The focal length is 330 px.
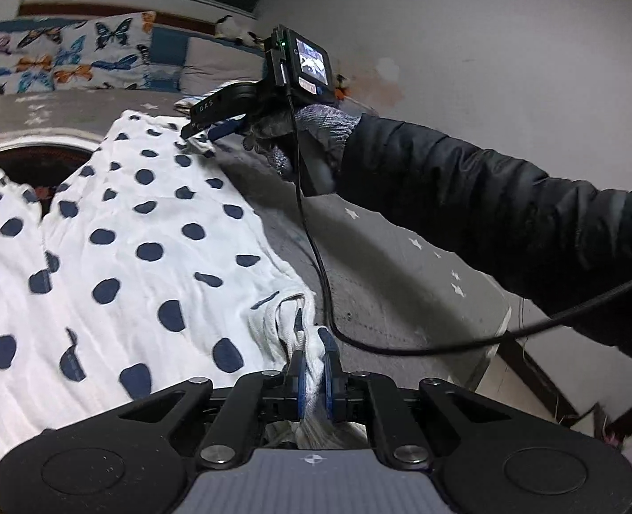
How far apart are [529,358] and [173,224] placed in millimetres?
1939

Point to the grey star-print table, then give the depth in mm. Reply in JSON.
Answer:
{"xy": [384, 269], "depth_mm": 370}

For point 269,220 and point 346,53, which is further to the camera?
point 346,53

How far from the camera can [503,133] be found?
148.5 centimetres

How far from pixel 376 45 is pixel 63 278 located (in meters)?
2.29

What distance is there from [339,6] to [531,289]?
2.56 meters

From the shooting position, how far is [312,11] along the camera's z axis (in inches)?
83.80

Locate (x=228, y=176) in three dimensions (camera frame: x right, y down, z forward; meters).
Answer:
(-0.102, -0.095, 0.374)

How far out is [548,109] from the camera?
1283 mm

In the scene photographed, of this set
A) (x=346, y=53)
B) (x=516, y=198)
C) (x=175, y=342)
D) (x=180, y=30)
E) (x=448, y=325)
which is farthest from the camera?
(x=346, y=53)

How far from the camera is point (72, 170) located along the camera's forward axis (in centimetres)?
26.6

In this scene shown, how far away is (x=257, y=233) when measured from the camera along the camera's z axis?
297 millimetres

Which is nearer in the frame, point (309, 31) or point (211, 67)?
point (211, 67)

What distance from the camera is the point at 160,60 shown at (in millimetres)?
1614

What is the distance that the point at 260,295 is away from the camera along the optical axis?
0.23 m

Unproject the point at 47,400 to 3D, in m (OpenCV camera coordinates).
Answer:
(-0.128, 0.066, 0.108)

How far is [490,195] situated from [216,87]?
204.9 cm

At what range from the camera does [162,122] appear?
397 millimetres
